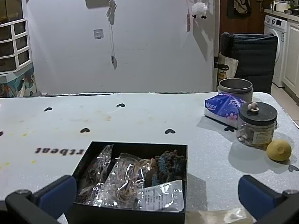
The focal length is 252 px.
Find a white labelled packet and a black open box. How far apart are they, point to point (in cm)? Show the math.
White labelled packet: at (164, 196), depth ≈ 37.5 cm
Black open box: at (127, 223), depth ≈ 35.1 cm
Gap in the image plane ≈ 6.7 cm
Depth gap = 37.5 - 35.1 = 2.4 cm
Straight-line distance = √(gap in the image plane² + depth gap²) = √(6.7² + 2.4²) = 7.1 cm
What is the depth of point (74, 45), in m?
1.411
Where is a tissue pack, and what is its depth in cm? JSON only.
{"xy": [223, 106], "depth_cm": 66.2}
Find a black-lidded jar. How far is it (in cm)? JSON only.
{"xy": [256, 124], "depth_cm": 54.5}
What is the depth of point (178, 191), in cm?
37.9
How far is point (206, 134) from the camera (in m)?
0.636
